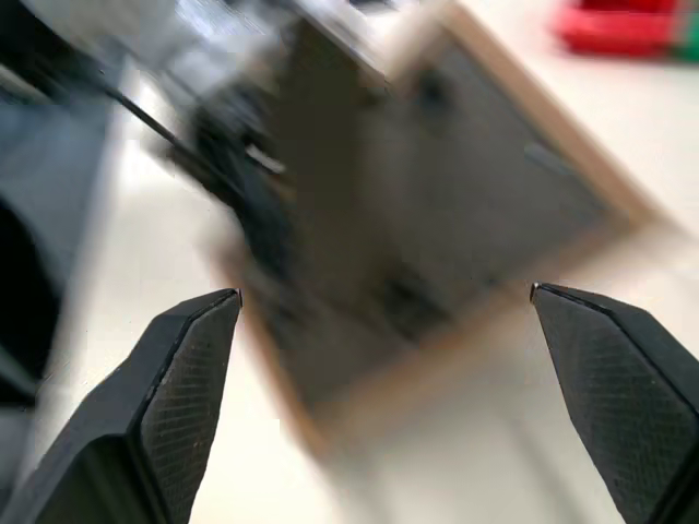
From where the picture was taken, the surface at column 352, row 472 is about 7.8 inches away.
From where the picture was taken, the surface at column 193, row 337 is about 2.9 inches away.
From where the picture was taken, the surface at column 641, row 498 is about 2.6 inches away.
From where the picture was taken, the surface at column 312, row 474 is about 7.7 inches away.
